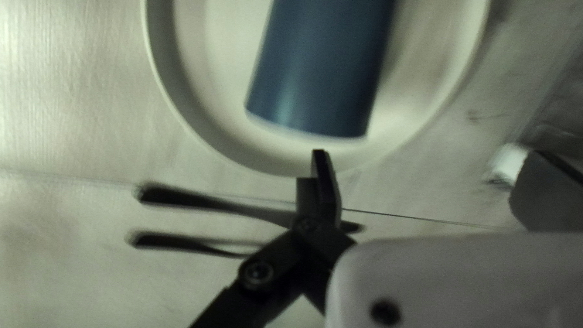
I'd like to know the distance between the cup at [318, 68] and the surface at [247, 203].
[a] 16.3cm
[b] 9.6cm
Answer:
[a] 16.3cm
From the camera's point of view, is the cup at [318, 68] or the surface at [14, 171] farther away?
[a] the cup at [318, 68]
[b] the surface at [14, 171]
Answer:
[b] the surface at [14, 171]
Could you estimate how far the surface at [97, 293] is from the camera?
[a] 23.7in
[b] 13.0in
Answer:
[b] 13.0in
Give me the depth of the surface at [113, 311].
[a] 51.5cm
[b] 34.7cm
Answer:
[b] 34.7cm
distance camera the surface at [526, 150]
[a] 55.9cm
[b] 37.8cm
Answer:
[b] 37.8cm
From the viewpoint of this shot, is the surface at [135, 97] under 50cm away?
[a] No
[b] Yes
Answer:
[b] Yes
